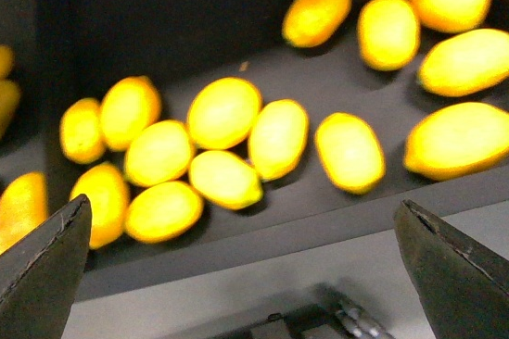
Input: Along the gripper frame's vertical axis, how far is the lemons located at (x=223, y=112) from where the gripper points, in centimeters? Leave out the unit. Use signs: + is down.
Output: +9.9
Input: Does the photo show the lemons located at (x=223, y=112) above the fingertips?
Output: yes
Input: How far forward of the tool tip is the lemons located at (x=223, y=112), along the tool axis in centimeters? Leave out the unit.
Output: 24.6
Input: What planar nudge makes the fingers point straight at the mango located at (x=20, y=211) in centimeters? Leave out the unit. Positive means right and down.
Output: -21.0, +20.0
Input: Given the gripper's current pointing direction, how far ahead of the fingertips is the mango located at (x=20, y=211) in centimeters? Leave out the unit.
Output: 21.3
